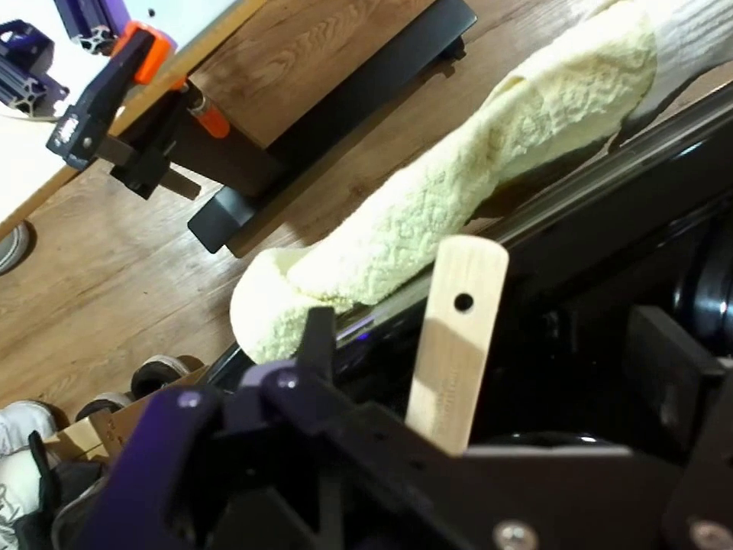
[INFO] the spoon at (x=457, y=351) depth: 16.5 cm
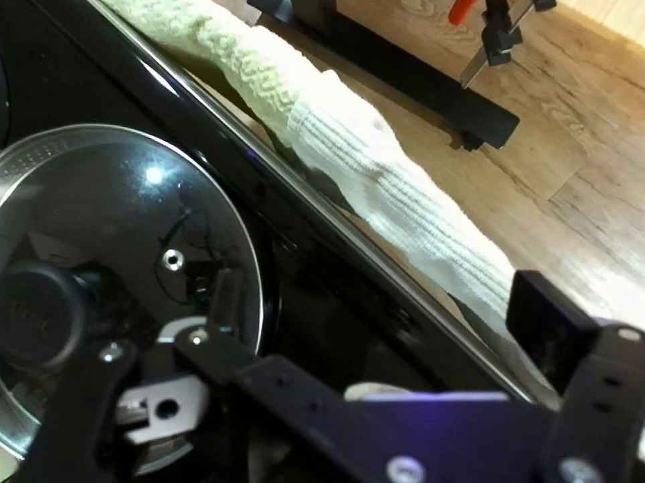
[INFO] the lidded pan at (x=123, y=222) depth: 27.4 cm
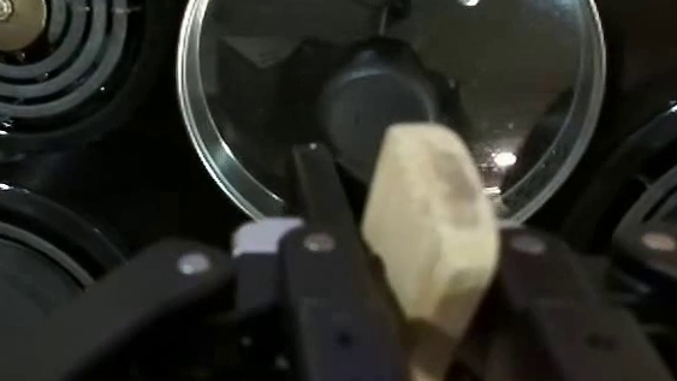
[INFO] the spot at pixel (x=558, y=72) depth: 43.7 cm
